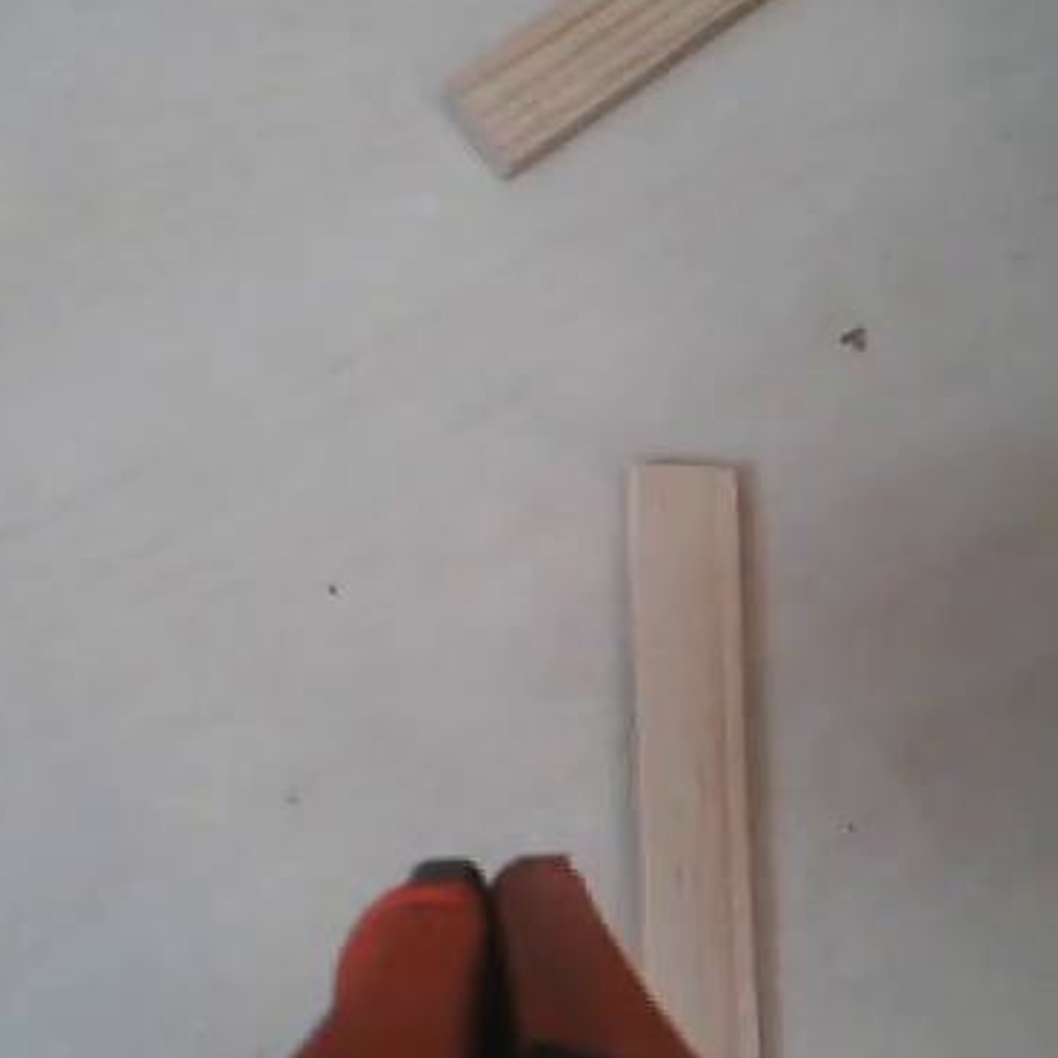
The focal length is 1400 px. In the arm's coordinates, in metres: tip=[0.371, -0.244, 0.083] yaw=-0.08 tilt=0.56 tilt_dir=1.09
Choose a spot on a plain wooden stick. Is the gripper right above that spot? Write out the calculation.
Plain wooden stick: at (679, 507)
Going straight down, the gripper lands at: (342, 893)
Error right in the picture: about 0.053 m
Error up in the picture: about 0.060 m
Picture right, in the arm's axes = (cos(yaw), sin(yaw)) = (cos(-0.08), sin(-0.08)) = (0.997, -0.080)
Picture up, in the arm's axes = (-sin(yaw), cos(yaw)) = (0.080, 0.997)
Move = error right * picture right + error up * picture up = 0.053 * (0.997, -0.080) + 0.060 * (0.080, 0.997) = (0.058, 0.056) m
New position = tip + move = (0.371, -0.244) + (0.058, 0.056) = (0.429, -0.188) m
Distance to move = sqrt(0.058^2 + 0.056^2) = 0.081 m
Lined up (within 0.02 m)? 0.081 >= 0.02, so no
